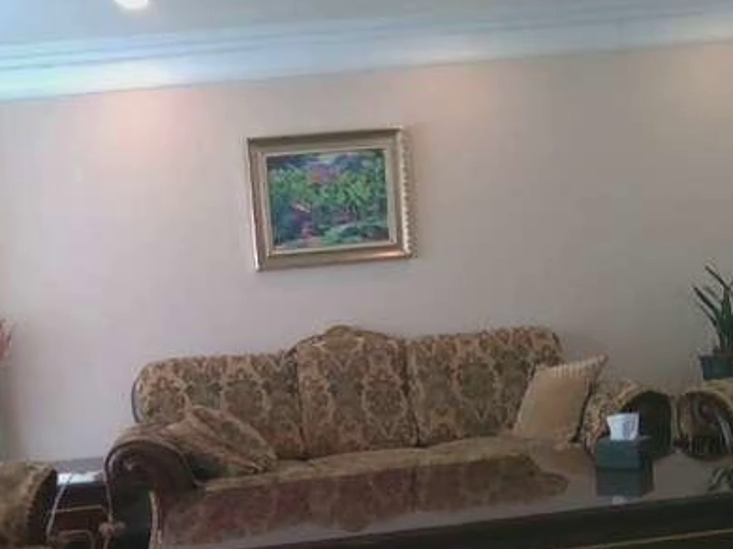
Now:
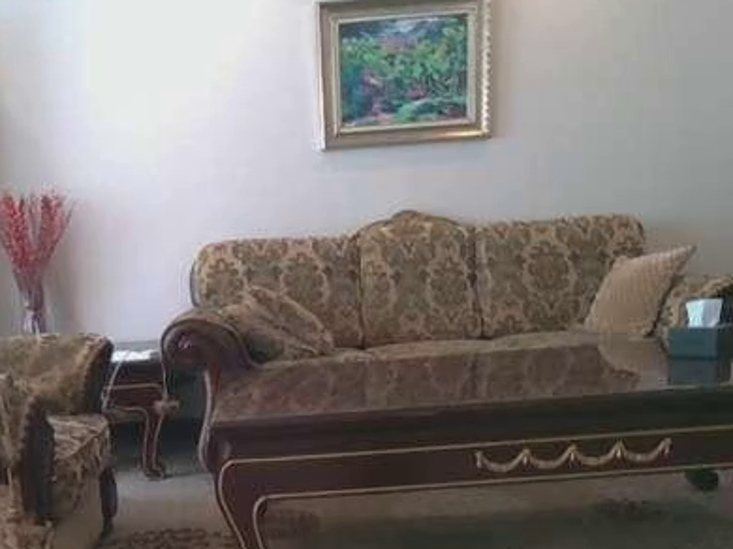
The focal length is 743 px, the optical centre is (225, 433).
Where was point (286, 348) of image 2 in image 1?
[230, 465]
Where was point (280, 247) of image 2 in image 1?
[220, 364]
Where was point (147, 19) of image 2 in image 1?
[84, 153]
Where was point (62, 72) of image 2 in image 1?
[2, 202]
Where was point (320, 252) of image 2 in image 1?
[258, 369]
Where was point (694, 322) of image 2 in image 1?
[615, 435]
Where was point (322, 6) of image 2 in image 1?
[250, 142]
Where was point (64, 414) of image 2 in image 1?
[9, 548]
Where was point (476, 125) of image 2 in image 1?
[398, 246]
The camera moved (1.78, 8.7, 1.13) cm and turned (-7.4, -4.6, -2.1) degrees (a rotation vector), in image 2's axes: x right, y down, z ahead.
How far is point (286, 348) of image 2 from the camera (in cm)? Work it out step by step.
Same point in image 1: (230, 465)
Lens distortion: small
Without the rotation = (230, 465) rotated by (7.4, 4.6, 2.1) degrees = (291, 370)
Disparity in y = 370 - 348 = 22 px
Pixels from centre = 370 - 433 = -63 px
Depth = (focal length * move down - pixels from centre * move ahead) / disparity = (743 * 8.7 - (-63) * 1.13) / 22 = (6464.1 - (-71.19)) / 22 = 6535.29 / 22 = 297.1 cm
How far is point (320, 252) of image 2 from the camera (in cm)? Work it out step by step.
Same point in image 1: (258, 369)
Lens distortion: small
Without the rotation = (258, 369) rotated by (7.4, 4.6, 2.1) degrees = (324, 272)
Disparity in y = 272 - 252 = 20 px
Pixels from centre = 272 - 433 = -161 px
Depth = (focal length * move down - pixels from centre * move ahead) / disparity = (743 * 8.7 - (-161) * 1.13) / 20 = (6464.1 - (-181.93)) / 20 = 6646.03 / 20 = 332.3 cm
